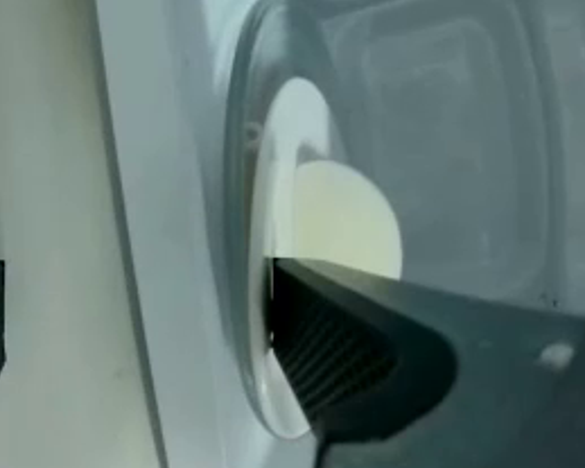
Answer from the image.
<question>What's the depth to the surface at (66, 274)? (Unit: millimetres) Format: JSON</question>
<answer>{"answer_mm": 110}</answer>
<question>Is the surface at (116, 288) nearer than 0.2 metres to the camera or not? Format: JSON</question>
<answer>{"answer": true}</answer>
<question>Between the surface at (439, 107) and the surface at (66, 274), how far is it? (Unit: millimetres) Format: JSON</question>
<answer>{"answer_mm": 308}</answer>
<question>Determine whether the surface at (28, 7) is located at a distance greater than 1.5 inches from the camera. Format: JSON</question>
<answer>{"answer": true}</answer>
